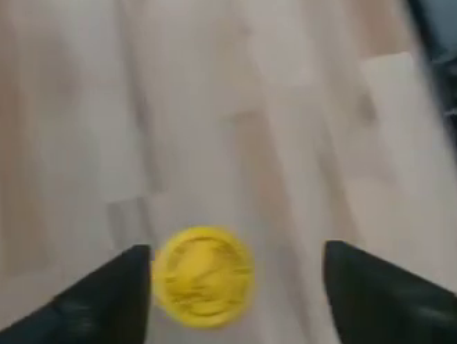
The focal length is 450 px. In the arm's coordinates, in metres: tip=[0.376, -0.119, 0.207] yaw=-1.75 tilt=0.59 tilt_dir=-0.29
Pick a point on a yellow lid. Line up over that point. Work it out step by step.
Yellow lid: at (202, 276)
Where the gripper would land: (198, 274)
Error right in the picture: about 0.002 m
Error up in the picture: about -0.001 m
Picture right, in the arm's axes = (cos(yaw), sin(yaw)) = (cos(-1.75), sin(-1.75)) = (-0.178, -0.984)
Picture up, in the arm's axes = (-sin(yaw), cos(yaw)) = (0.984, -0.178)
Move = error right * picture right + error up * picture up = 0.002 * (-0.178, -0.984) + (-0.001) * (0.984, -0.178) = (-0.001, -0.002) m
Target = tip + move = (0.376, -0.119) + (-0.001, -0.002) = (0.375, -0.121) m
Distance to move = sqrt((-0.001)^2 + (-0.002)^2) = 0.002 m
Lined up before the move (within 0.02 m)? 0.002 < 0.02, so yes
